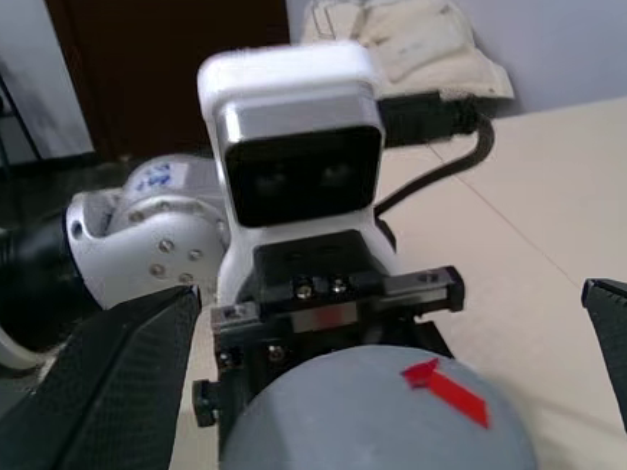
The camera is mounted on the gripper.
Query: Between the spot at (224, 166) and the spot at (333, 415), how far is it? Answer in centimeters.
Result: 8.0 cm.
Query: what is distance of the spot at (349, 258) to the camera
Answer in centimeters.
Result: 17.2 cm.
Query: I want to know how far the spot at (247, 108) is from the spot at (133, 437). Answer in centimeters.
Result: 9.3 cm.
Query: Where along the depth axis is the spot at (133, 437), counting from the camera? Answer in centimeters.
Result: 7.2 cm.
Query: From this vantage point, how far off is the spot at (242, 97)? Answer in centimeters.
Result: 14.5 cm.
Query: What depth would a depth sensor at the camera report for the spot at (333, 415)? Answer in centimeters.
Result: 9.1 cm.
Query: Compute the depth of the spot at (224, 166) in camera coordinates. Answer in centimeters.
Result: 15.0 cm.
